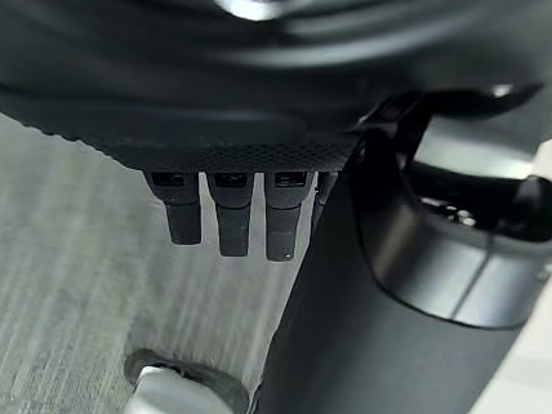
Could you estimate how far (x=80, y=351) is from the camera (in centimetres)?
54.4

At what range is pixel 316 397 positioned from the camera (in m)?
0.068

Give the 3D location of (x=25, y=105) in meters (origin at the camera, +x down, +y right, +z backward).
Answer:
(-0.016, -0.039, -0.060)

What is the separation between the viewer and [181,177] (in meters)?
0.122

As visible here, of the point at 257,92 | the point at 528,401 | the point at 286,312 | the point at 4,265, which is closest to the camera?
the point at 257,92

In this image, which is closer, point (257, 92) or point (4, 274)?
point (257, 92)

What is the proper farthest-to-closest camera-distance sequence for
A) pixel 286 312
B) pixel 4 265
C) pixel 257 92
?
pixel 4 265 → pixel 286 312 → pixel 257 92

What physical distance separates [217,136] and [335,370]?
44 mm

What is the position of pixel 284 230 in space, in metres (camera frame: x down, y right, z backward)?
(0.010, 0.004, -0.163)

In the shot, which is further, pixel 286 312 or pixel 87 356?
pixel 87 356

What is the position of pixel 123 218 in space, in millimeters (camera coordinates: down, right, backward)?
(19, -232, -583)

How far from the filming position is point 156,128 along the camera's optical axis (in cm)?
6.2

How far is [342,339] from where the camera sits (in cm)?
6.2

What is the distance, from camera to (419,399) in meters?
0.060

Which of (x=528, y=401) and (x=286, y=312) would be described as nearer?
(x=286, y=312)

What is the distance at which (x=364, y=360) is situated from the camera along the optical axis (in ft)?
0.199

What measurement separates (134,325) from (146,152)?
54.9 centimetres

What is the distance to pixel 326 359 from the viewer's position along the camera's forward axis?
0.213ft

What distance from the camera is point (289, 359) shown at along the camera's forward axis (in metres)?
0.073

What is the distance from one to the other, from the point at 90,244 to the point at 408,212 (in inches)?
23.36

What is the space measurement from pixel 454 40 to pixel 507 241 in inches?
1.01

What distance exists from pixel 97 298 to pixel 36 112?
56.8cm

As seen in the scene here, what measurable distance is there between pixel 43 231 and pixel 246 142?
0.588 metres
